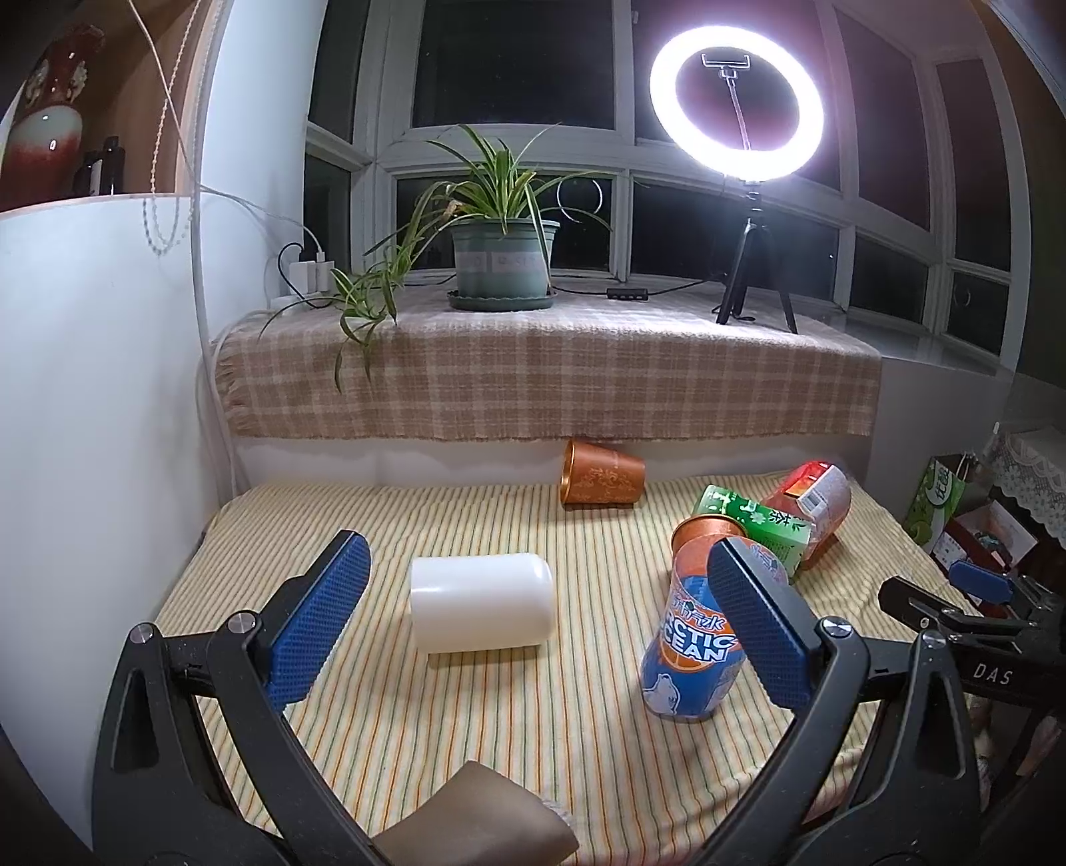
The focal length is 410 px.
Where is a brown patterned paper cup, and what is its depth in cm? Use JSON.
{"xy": [597, 476], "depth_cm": 41.9}
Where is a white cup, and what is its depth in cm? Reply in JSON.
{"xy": [468, 603], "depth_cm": 24.3}
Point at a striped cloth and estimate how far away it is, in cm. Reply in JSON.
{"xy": [390, 720], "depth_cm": 20.6}
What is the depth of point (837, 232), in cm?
108.6
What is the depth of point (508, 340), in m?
0.420
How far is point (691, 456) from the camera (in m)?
0.490
